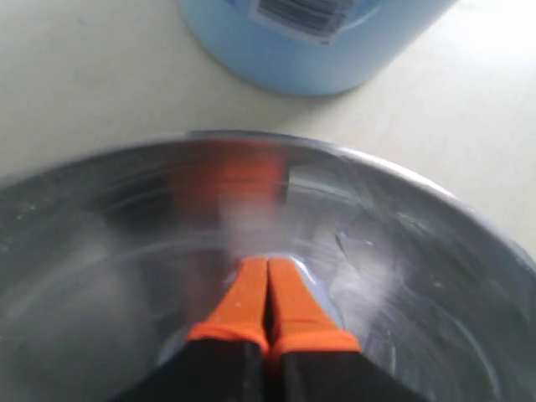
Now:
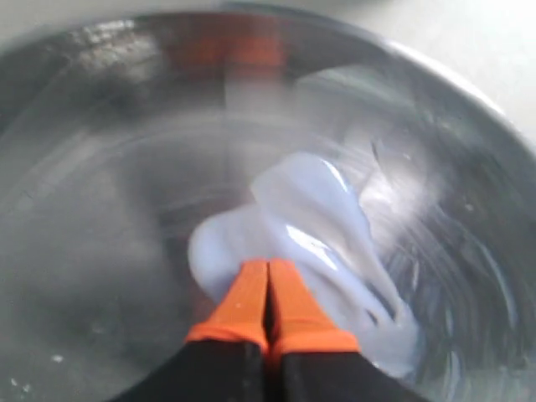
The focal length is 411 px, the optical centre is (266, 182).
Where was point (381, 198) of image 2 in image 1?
[351, 287]
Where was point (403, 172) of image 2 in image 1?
[369, 258]
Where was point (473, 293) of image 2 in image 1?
[454, 369]
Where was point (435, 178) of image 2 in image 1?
[400, 261]
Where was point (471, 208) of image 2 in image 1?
[440, 285]
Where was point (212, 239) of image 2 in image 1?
hidden
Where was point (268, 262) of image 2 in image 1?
moved
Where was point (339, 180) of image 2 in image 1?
[309, 275]
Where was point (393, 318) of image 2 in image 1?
out of view
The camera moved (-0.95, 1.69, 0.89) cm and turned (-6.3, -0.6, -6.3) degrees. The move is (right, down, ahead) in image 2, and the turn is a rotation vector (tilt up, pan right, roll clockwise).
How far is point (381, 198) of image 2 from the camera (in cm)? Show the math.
Match in image 1: (351, 287)
Lens distortion: small
Without the rotation = (351, 287) rotated by (6.3, 0.6, 6.3) degrees = (344, 249)
Parallax in y = 249 − 198 = 51 px
Pixels from centre = 249 − 182 = 67 px
Depth = (focal length × move down − pixels from centre × move ahead) ÷ parallax = (411 × 1.69 − 67 × 0.89) ÷ 51 = (694.59 − 59.63) ÷ 51 = 634.96 ÷ 51 = 12.5 cm
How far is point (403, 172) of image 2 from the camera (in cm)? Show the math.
Match in image 1: (369, 258)
Lens distortion: small
Without the rotation = (369, 258) rotated by (6.3, 0.6, 6.3) degrees = (366, 223)
Parallax in y = 223 − 172 = 51 px
Pixels from centre = 223 − 182 = 41 px
Depth = (focal length × move down − pixels from centre × move ahead) ÷ parallax = (411 × 1.69 − 41 × 0.89) ÷ 51 = (694.59 − 36.49) ÷ 51 = 658.1 ÷ 51 = 12.9 cm
